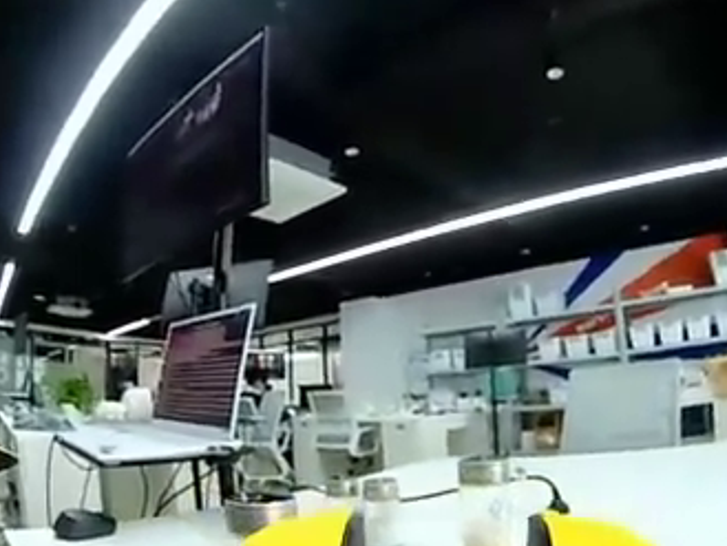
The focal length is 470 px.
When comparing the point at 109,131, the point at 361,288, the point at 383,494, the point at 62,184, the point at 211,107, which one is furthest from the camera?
the point at 361,288

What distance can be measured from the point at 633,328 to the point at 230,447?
192.87 inches

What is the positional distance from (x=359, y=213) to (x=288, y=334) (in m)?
2.117

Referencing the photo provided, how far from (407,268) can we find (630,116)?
3374mm

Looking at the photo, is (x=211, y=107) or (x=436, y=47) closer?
(x=211, y=107)

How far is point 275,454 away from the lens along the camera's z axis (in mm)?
2801

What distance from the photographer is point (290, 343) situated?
5926 mm

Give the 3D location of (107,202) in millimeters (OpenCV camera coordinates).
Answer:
(-2552, -714, 4062)

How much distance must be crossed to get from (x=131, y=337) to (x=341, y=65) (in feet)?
13.705

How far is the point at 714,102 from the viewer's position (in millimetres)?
2664

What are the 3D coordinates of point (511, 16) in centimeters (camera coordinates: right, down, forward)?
(78.4, -150.5, 230.4)

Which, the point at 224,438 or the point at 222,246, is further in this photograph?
the point at 222,246

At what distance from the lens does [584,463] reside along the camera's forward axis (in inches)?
37.15

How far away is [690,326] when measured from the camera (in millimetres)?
3982

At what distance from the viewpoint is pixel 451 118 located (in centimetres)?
330.3

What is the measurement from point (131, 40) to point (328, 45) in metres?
1.206

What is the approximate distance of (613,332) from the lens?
4601 millimetres

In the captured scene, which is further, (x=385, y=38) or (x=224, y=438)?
(x=385, y=38)

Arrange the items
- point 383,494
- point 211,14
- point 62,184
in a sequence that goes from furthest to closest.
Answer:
point 62,184 > point 211,14 > point 383,494

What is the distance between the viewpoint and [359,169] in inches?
157.04

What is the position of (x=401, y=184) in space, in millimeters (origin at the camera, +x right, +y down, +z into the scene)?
(332, -815, 4235)

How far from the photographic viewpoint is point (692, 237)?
168.45 inches

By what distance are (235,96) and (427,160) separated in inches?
126.49
